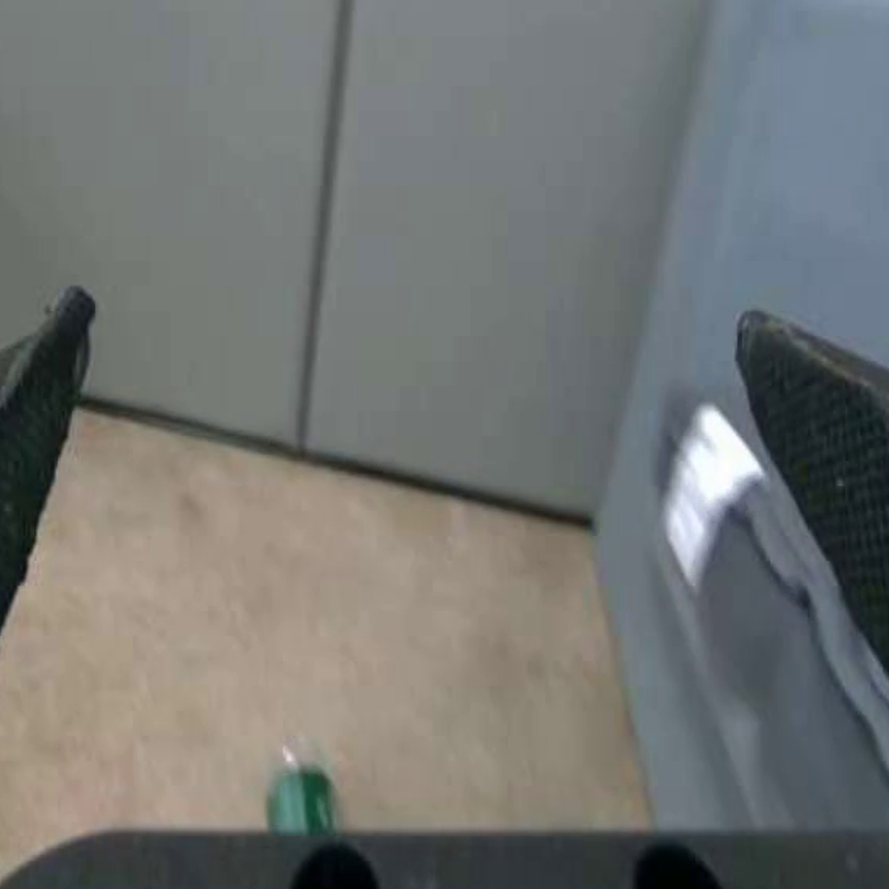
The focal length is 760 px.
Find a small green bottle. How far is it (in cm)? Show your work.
Pixel: (302, 797)
Edge pixels: (271, 787), (333, 787)
Span in the image = 333 - 271 = 62 px
Actual span ≈ 4.9 cm
Distance = focal length · actual span / span in the image = 760 · 4.9 / 62 = 60.1 cm
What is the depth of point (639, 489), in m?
0.84
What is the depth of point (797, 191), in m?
0.71
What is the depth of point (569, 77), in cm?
87.2
